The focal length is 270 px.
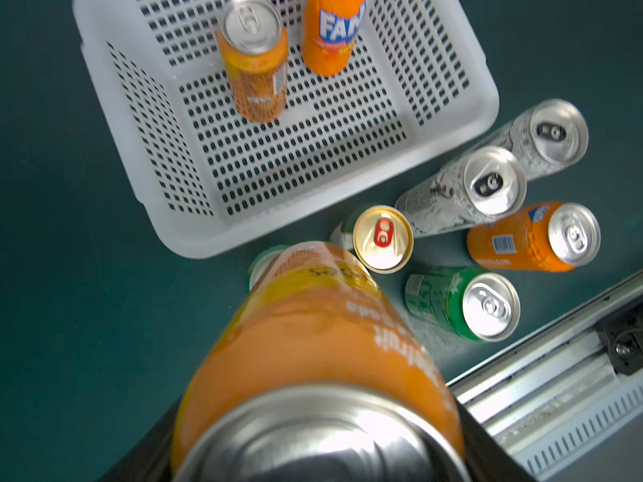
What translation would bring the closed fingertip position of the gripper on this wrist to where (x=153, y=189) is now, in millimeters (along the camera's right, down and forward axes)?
(-140, -88, 127)

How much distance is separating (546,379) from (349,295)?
436mm

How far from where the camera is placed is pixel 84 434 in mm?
294

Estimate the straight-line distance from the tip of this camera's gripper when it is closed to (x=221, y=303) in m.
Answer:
0.255

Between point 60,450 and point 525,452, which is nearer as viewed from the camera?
point 60,450

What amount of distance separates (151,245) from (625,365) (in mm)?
618

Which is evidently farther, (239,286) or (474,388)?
(474,388)

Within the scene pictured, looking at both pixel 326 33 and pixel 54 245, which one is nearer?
pixel 326 33

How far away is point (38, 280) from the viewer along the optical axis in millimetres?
300

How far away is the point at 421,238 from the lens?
35.9 cm

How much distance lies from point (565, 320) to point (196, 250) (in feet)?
1.528

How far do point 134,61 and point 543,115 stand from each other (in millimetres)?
394

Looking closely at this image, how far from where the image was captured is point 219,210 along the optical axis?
0.323 m

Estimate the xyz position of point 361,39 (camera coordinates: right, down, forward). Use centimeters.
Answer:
(5.5, -26.4, 37.1)

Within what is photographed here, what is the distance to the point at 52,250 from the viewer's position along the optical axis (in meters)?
0.305

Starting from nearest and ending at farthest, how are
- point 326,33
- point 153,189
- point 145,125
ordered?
point 153,189
point 145,125
point 326,33

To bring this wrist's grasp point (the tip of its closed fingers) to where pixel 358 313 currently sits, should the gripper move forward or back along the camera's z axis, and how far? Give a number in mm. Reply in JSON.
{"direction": "back", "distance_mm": 33}

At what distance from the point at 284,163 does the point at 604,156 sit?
471 millimetres

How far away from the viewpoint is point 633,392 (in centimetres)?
37.0

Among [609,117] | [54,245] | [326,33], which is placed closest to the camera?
[326,33]

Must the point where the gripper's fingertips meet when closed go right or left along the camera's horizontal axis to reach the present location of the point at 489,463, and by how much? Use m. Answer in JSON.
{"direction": "right", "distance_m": 0.034}

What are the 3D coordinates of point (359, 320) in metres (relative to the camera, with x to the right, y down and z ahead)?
(0.008, 0.017, 0.062)

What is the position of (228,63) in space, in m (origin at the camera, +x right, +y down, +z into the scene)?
(-0.085, -0.152, 0.241)

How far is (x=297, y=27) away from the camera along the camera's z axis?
0.347m

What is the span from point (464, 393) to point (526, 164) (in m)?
0.265

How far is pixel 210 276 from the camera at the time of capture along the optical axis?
12.72 inches

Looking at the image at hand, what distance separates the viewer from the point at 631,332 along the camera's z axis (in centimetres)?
36.3
